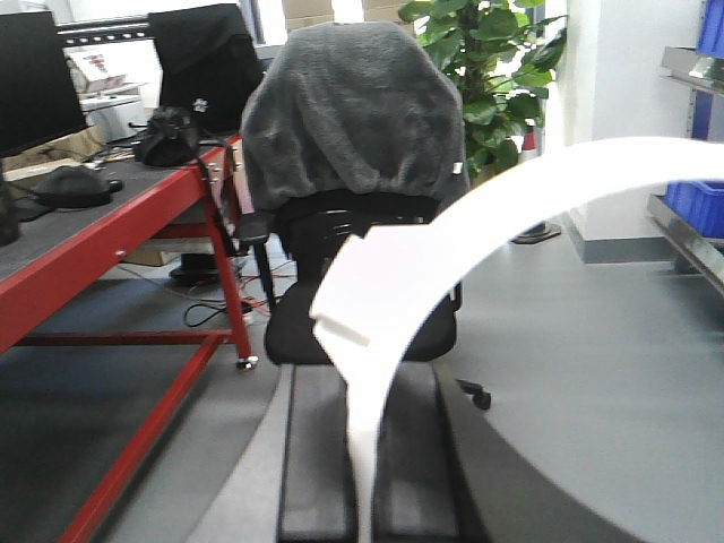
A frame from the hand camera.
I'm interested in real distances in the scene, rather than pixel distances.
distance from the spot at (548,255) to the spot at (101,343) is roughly 185cm
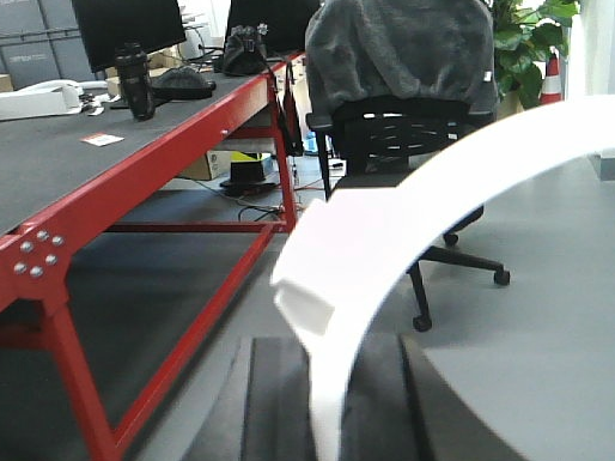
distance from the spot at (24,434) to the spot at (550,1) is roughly 280cm
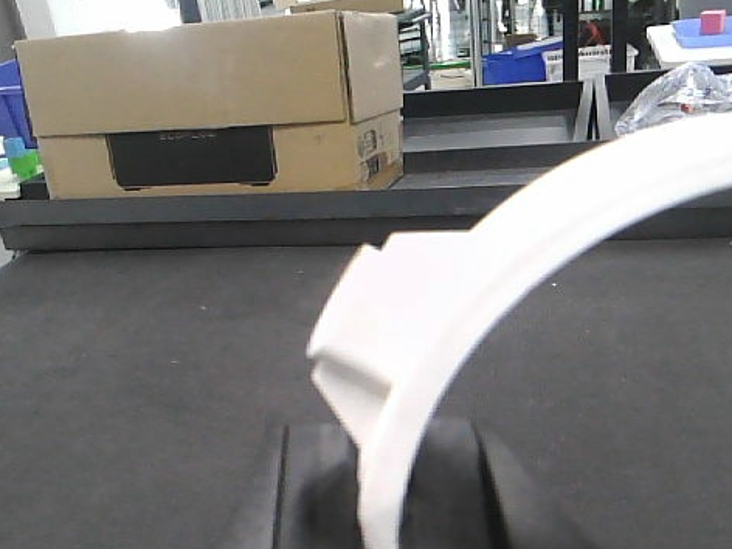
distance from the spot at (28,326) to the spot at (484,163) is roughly 67cm
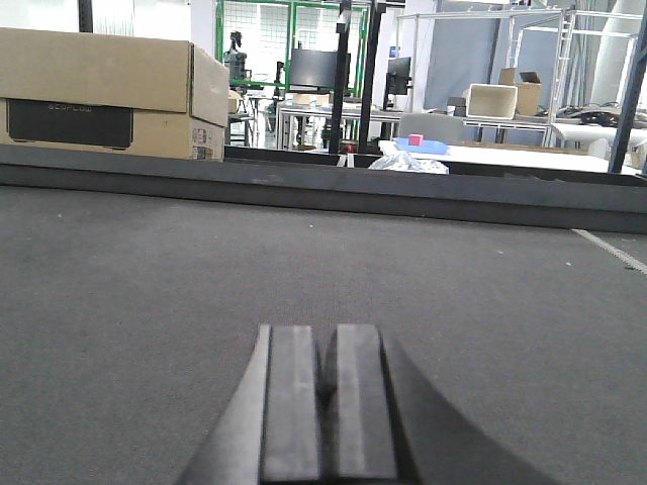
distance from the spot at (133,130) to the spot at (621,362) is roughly 86cm
